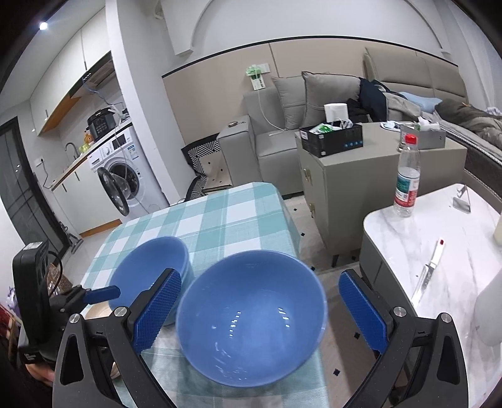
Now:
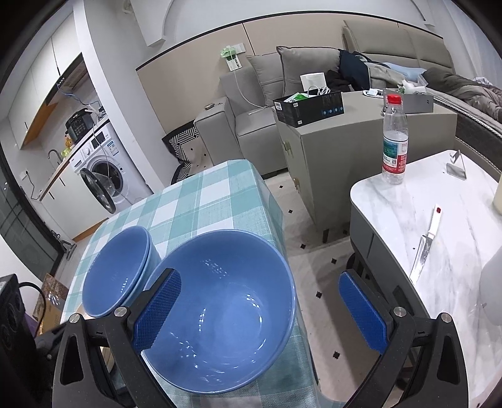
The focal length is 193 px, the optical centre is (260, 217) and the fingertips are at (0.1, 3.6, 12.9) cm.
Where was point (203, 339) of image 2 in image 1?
[233, 342]
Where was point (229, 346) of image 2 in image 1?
[257, 349]
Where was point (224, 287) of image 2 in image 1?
[255, 299]
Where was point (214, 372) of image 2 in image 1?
[240, 370]
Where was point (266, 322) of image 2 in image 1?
[295, 331]
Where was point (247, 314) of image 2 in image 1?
[276, 324]
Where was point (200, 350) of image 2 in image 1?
[230, 351]
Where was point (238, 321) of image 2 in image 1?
[267, 329]
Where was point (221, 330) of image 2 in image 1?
[250, 335]
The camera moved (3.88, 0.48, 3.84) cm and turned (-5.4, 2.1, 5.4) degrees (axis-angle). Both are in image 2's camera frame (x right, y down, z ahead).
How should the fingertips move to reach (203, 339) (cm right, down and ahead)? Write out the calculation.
Same point in image 1: (233, 342)
Lens distortion: too large to triangulate
Depth by eye ~ 18.4 cm
Right of the camera ~ -6.6 cm
Down from the camera ~ 14.2 cm
From the fingertips = (right, down, depth) - fingertips = (-6.6, 14.2, 18.4) - (0.1, 3.6, 12.9) = (-6.7, 10.6, 5.5) cm
Between the fingers? no
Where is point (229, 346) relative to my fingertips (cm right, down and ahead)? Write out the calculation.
Same point in image 1: (257, 349)
Lens distortion: too large to triangulate
Depth by eye ~ 17.5 cm
Right of the camera ~ -3.4 cm
Down from the camera ~ 14.2 cm
From the fingertips = (right, down, depth) - fingertips = (-3.4, 14.2, 17.5) - (0.1, 3.6, 12.9) = (-3.5, 10.6, 4.6) cm
Between the fingers? no
